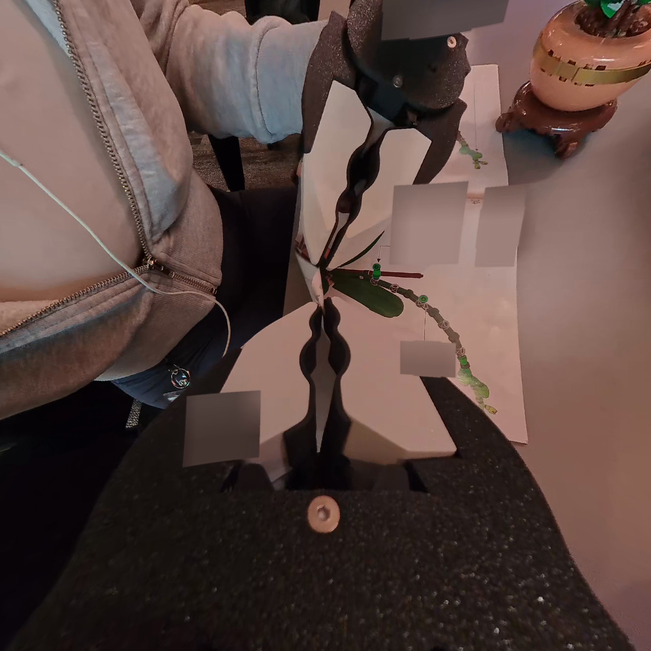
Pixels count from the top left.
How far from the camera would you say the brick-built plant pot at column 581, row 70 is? 0.193 m
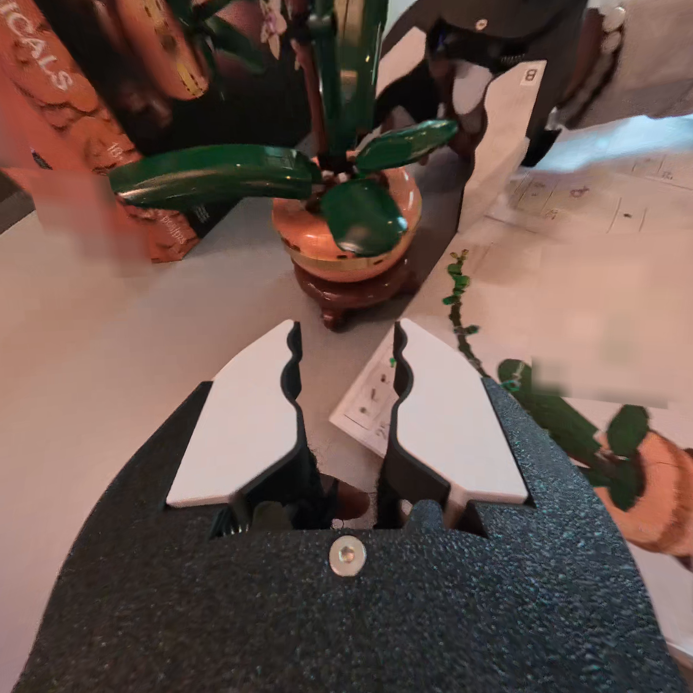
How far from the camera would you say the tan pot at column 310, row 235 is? 0.150 m
